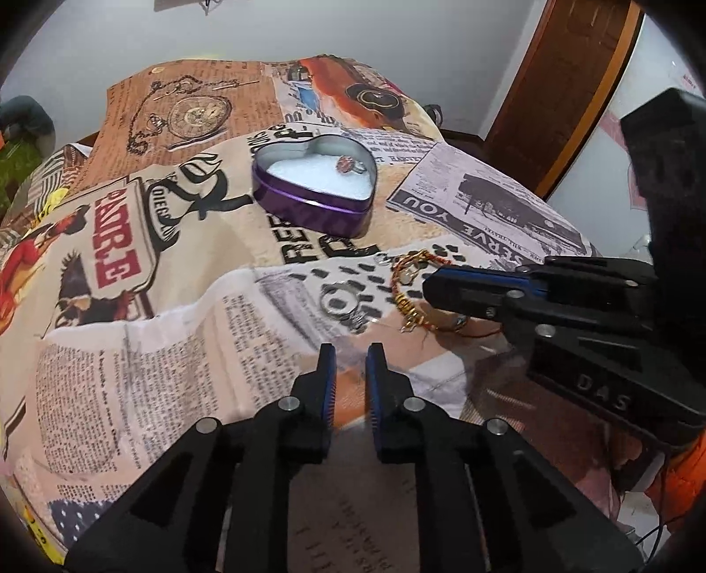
- Compute the depth of point (x=301, y=466) in camera coordinates. I need it in centimeters. Answer in JSON.
- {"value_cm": 9.1}
- Tell me the distance from the camera to point (x=406, y=292). I need it in centimeters. Answer in JSON.
- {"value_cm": 17.0}
- what depth is point (x=153, y=106) at
I need it in centimeters. Answer in JSON.
- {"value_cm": 32.4}
- What's the distance from my viewpoint to point (x=461, y=134)? I need it in centimeters. Answer in JSON.
- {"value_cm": 179.4}
- How distant is point (x=301, y=466) from point (x=562, y=197)? I need it in centimeters. Answer in JSON.
- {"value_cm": 133.0}
- Now find how far point (x=406, y=292) is from point (x=461, y=134). I need it in centimeters. Answer in JSON.
- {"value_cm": 217.6}
- Out of point (x=487, y=70) and point (x=562, y=197), which is closer in? Answer in JSON.
- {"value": "point (x=562, y=197)"}
- Estimate how far point (x=487, y=70) lies from point (x=450, y=346) in the physical scene. I need it in centimeters. Answer in JSON.
- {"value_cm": 214.3}
